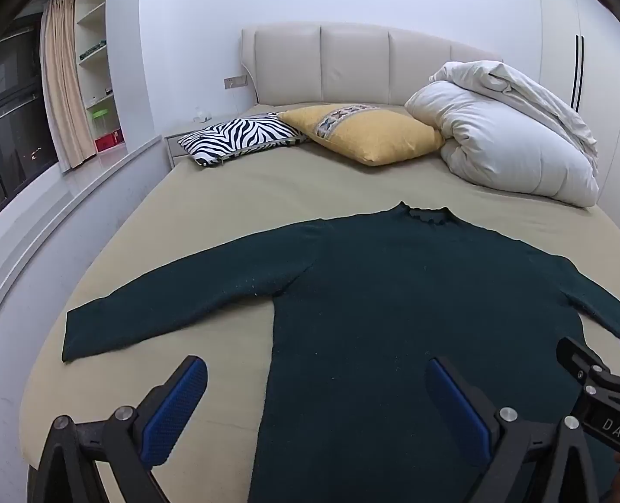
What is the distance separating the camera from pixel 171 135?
1348 mm

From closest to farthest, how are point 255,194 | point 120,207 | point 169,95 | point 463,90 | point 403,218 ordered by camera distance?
point 403,218
point 255,194
point 463,90
point 120,207
point 169,95

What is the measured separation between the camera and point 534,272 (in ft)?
0.968

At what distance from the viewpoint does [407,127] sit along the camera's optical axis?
59.7 centimetres

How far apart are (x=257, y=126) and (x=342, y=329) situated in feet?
2.033

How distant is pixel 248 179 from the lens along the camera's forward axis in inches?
20.82

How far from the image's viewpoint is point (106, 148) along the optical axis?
51.91 inches

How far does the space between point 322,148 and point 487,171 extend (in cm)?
43.2

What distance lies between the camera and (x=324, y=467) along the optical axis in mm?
143

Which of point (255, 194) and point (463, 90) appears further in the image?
point (463, 90)

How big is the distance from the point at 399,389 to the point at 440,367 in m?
0.128

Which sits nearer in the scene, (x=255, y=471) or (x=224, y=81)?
(x=255, y=471)

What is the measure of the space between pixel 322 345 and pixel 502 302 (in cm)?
22.8

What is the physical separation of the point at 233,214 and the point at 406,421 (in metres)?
0.379

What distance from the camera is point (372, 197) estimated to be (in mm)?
464

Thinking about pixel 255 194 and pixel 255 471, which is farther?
pixel 255 194

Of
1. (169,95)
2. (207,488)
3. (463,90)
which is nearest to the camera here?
(207,488)

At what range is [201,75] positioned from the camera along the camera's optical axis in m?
1.334

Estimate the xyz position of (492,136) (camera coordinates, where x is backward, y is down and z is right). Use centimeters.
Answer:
(-44.3, -26.7, 39.7)

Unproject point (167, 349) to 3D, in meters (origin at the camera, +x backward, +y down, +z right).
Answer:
(-0.228, 0.096, -0.146)

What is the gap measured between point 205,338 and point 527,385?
336 mm

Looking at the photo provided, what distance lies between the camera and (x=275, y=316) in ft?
0.836

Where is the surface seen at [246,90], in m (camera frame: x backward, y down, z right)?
(-1.444, -1.050, -0.403)
